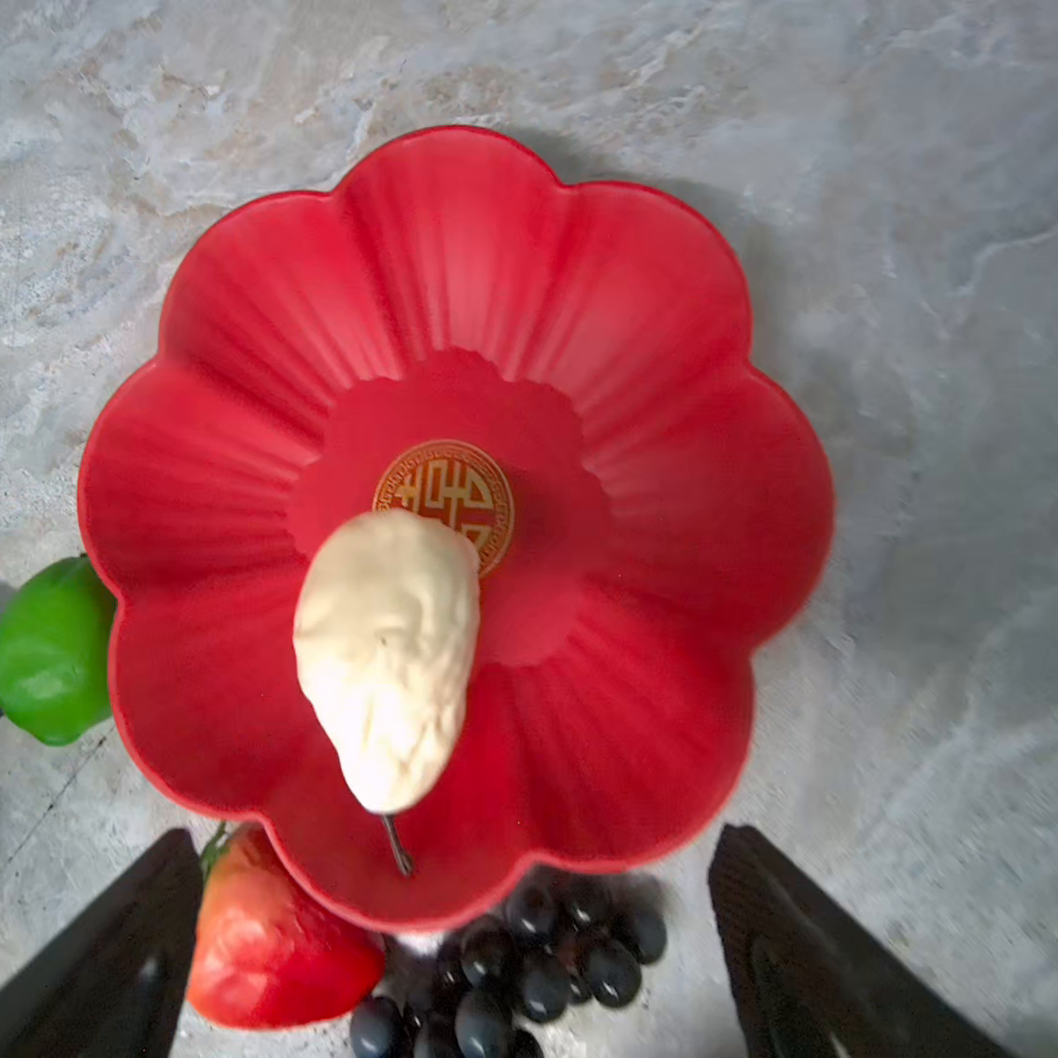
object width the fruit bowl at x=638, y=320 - 24.1 cm
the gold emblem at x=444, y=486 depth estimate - 25.1 cm
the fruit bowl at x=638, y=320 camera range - 21.9 cm
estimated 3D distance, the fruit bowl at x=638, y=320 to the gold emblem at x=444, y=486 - 9.6 cm
